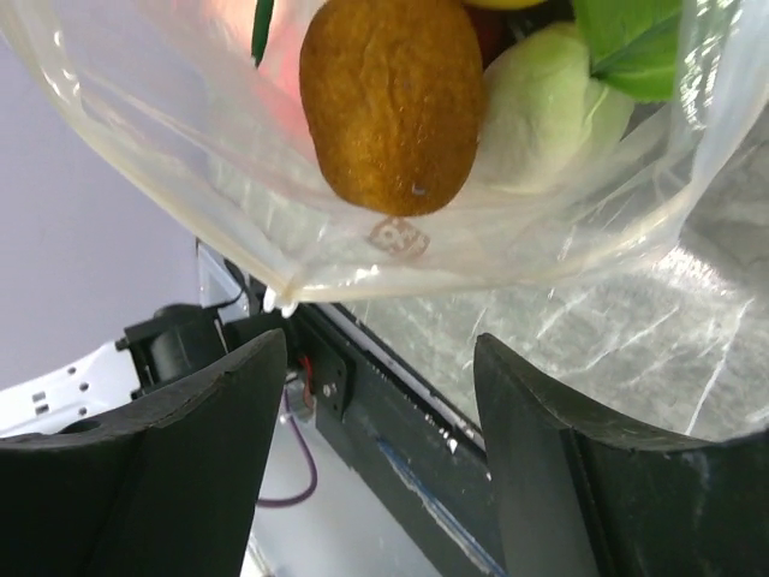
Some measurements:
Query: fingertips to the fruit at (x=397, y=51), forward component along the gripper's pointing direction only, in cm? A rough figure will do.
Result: ~7 centimeters
